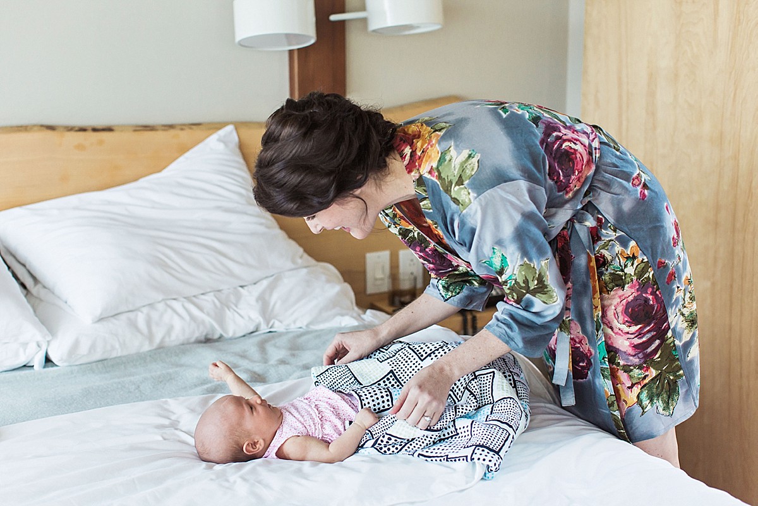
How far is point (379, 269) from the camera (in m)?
2.62
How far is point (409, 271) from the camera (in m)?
2.67
